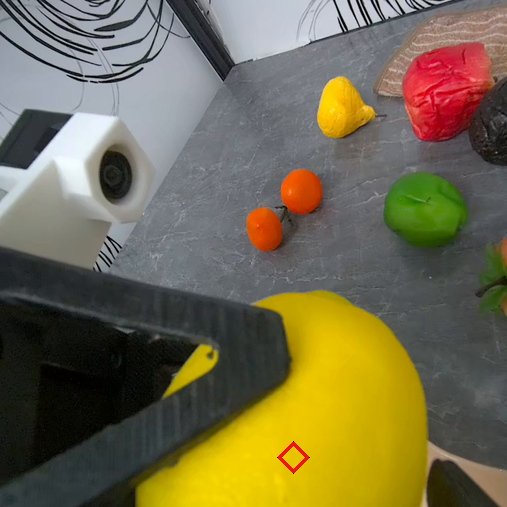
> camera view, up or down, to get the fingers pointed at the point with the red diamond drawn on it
up
